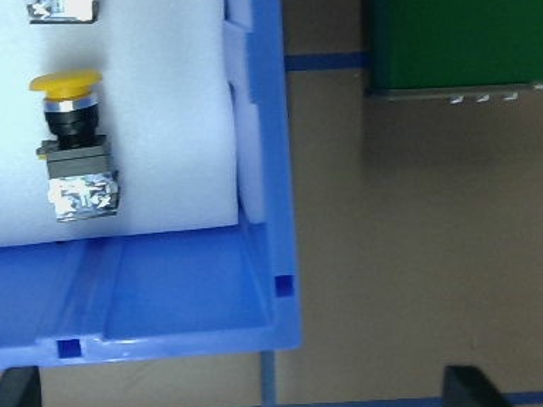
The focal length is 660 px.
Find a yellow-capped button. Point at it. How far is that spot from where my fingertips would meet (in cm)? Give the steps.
Where the fingertips would meet: at (247, 378), depth ≈ 16.0 cm
Yellow-capped button: at (71, 84), depth ≈ 33.9 cm
Forward = object depth - fingertip depth = 33.9 - 16.0 = 17.9 cm
Right of the fingertips ≈ -7.7 cm
Down from the fingertips ≈ -8.8 cm
Distance = √(forward² + right² + down²) = √(17.9² + (-7.7)² + (-8.8)²) = 21.4 cm
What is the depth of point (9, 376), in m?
0.139
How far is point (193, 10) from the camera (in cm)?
35.9
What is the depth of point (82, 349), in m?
0.288
